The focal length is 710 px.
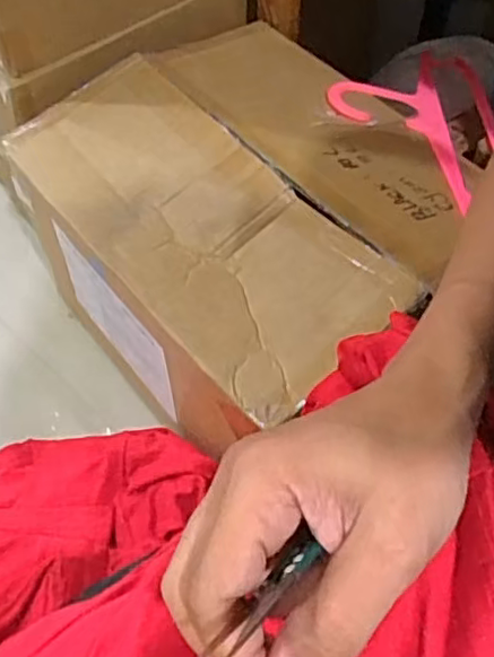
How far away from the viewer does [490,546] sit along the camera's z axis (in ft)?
1.050

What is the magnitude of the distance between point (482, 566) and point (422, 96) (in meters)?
0.567

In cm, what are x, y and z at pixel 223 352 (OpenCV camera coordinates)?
(-1.9, 1.8, 57.4)

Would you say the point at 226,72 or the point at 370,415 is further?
the point at 226,72

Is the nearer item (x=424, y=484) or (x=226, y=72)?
(x=424, y=484)

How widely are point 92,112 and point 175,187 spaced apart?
0.432ft

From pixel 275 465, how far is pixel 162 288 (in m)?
0.374

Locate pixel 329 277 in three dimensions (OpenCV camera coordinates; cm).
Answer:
(7.0, -4.5, 59.9)

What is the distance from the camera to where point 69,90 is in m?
0.731

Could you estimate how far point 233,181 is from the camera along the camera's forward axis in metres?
0.662

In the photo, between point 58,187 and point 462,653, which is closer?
point 462,653

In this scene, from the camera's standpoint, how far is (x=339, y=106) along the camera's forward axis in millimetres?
723

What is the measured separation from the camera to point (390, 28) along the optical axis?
1.282 meters

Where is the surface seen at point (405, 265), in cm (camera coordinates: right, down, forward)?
(13.2, -5.4, 59.1)

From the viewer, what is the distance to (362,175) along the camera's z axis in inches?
26.30

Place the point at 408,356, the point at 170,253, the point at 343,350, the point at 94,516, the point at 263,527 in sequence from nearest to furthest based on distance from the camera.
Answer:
1. the point at 263,527
2. the point at 408,356
3. the point at 343,350
4. the point at 170,253
5. the point at 94,516

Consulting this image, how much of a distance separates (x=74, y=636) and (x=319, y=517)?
0.646 feet

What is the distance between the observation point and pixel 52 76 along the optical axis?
710 millimetres

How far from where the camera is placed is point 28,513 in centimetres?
70.8

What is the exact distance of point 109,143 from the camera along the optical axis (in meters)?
0.690

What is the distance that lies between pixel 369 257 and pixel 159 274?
18.1 cm

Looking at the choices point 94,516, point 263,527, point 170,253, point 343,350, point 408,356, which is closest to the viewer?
point 263,527

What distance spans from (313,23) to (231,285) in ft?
2.481
